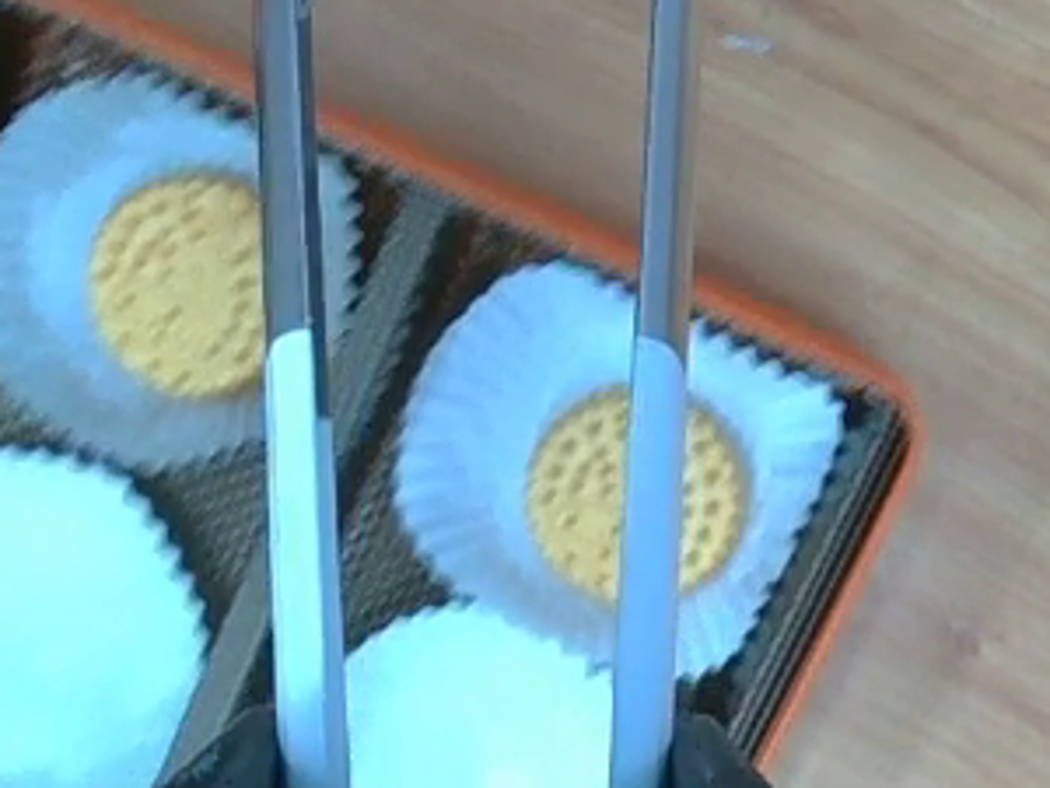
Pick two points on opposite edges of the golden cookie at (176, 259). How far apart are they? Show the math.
Real size ≈ 4.6 cm
Edge pixels: (176, 180), (176, 394)
Size in the image = 394 - 180 = 214 px
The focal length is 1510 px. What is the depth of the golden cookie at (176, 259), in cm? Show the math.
Distance from the camera = focal length * real size / size in the image = 1510 * 4.6 / 214 = 32.5 cm
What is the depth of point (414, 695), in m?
0.343
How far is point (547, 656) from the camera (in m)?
0.333
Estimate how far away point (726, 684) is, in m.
0.327
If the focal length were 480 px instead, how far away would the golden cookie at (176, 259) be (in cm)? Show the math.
Distance from the camera = focal length * real size / size in the image = 480 * 4.6 / 214 = 10.3 cm
